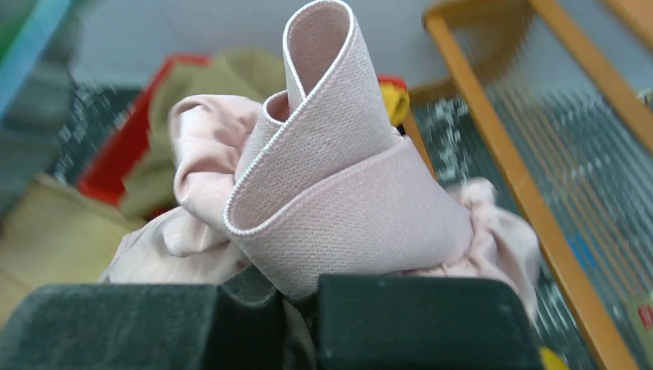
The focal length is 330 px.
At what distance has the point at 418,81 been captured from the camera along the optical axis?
55.7cm

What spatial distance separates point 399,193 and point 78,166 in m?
0.723

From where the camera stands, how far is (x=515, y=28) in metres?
0.446

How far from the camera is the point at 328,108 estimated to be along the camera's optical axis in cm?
7.1

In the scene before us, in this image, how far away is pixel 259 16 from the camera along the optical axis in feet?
1.733

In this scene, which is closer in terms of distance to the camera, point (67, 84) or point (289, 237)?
point (289, 237)

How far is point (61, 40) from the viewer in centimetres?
37.1

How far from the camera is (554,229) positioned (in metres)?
0.264

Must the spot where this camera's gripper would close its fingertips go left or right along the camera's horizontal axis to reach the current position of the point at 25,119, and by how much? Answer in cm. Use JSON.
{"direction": "left", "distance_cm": 34.0}

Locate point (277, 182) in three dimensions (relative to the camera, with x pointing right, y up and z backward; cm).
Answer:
(-1.1, 0.1, -7.2)

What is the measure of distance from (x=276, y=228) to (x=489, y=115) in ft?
1.068

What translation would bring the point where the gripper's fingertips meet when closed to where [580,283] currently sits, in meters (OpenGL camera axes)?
(0.193, -0.052, -0.092)

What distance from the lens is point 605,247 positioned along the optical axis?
0.384 meters

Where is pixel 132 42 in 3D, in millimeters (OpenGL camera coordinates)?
(-378, 282, -640)

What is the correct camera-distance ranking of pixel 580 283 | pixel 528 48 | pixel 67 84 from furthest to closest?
pixel 528 48 > pixel 67 84 > pixel 580 283

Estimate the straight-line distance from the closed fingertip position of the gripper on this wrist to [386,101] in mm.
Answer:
323

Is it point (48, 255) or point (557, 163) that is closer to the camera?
point (557, 163)

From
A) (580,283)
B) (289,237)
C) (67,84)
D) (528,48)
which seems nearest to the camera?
(289,237)

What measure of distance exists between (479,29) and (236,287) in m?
0.484

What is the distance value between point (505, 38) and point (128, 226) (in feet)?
2.015

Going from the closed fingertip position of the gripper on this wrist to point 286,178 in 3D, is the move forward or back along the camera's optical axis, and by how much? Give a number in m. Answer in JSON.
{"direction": "back", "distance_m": 0.077}

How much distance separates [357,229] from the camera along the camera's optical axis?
75 millimetres

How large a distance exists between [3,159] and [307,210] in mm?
499

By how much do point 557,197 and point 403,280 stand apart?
495 mm

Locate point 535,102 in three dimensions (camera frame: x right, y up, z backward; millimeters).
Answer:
(312, 128, -495)

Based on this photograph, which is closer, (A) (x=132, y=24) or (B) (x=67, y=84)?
(B) (x=67, y=84)

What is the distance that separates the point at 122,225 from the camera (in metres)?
0.521
